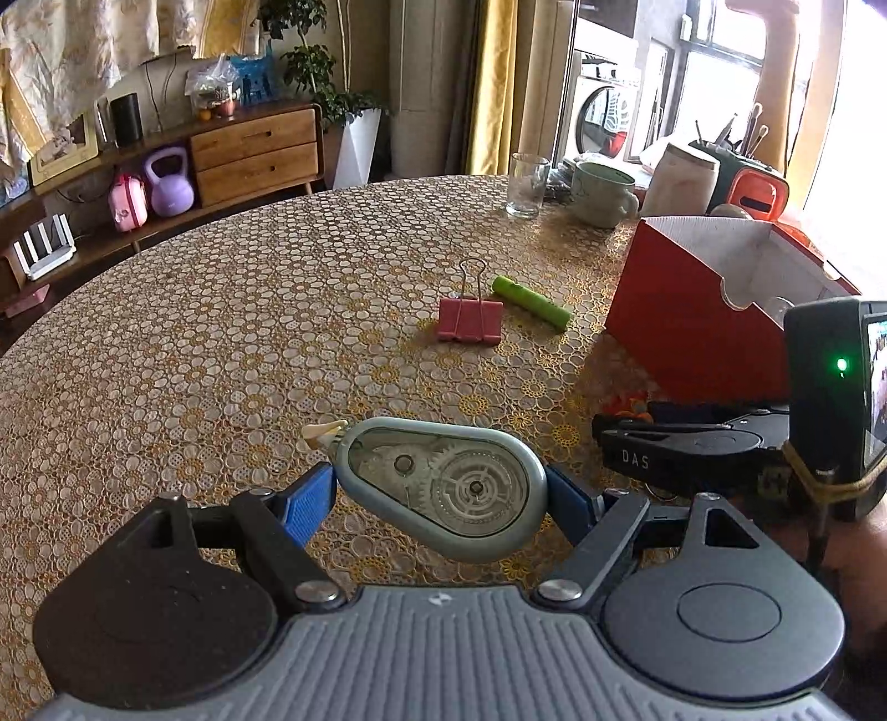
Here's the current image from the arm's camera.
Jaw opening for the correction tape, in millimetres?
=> Looks like 40 mm.
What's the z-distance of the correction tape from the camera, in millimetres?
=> That's 133 mm.
